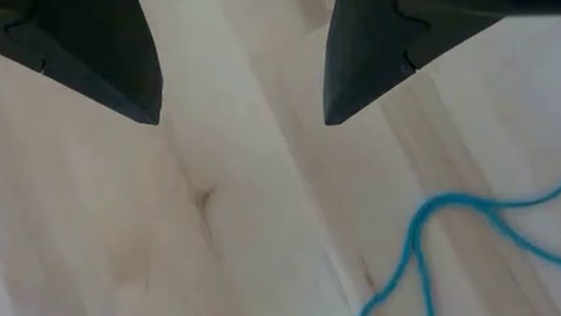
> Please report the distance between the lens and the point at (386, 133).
7.3 inches.
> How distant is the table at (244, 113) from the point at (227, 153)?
0.8 inches.
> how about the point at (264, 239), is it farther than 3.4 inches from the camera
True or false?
True.
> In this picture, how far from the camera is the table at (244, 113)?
7.5 inches.
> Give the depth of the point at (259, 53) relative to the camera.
7.7 inches.
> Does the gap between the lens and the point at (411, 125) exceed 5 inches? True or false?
True.
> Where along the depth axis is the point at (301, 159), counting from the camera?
7.3 inches.
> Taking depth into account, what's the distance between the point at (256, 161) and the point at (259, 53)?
1.9 inches.
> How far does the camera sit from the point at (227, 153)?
7.3 inches.
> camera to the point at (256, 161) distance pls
7.3 inches.
